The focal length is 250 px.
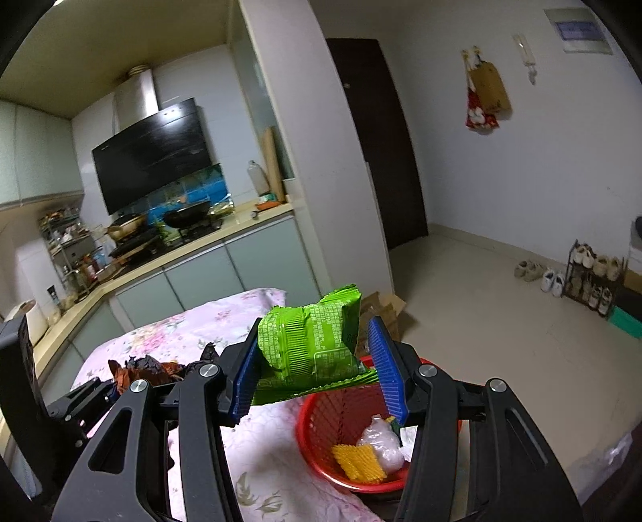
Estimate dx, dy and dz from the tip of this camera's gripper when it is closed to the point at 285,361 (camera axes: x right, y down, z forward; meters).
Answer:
(-0.015, 0.002, -0.036)

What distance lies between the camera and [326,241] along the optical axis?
1056 millimetres

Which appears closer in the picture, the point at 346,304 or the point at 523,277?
the point at 346,304

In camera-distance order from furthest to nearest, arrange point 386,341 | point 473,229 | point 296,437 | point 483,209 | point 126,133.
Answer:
point 473,229 > point 483,209 > point 126,133 > point 296,437 > point 386,341

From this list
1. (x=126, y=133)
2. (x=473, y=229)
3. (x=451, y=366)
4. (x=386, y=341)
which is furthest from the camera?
(x=473, y=229)

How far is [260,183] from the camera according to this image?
5.155 ft

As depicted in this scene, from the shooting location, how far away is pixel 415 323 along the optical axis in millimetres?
1279

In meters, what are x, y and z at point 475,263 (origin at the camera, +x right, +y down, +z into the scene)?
(1.176, -0.002, 1.587)

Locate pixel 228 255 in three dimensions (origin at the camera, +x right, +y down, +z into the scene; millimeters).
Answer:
(-457, -39, 1190)

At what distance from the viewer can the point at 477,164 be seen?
1.478m

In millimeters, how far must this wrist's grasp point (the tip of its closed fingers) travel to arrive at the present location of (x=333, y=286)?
1013

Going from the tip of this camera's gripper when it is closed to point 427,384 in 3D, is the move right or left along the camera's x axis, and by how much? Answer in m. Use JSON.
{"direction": "right", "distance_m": 0.033}

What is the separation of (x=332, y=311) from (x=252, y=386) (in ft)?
0.148

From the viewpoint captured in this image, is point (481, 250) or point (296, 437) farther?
point (481, 250)

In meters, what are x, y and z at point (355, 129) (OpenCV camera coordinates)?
(0.157, -0.574, 0.944)

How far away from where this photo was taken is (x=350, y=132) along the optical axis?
3.087 ft

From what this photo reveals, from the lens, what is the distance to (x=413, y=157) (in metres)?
2.046

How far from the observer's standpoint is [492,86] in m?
0.932

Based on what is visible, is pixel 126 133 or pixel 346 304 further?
pixel 126 133

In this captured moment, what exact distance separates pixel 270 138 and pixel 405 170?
1.444 m

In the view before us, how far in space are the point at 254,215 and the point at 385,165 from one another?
1348mm

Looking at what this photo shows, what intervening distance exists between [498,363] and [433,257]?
3.817 ft

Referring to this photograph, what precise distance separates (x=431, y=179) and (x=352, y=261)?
1.480 meters

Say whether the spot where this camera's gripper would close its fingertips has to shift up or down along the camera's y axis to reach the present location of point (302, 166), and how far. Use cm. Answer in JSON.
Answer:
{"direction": "up", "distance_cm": 42.0}

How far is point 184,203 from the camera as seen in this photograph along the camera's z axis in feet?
4.195

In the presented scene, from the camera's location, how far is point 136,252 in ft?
3.631

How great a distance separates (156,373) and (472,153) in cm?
205.9
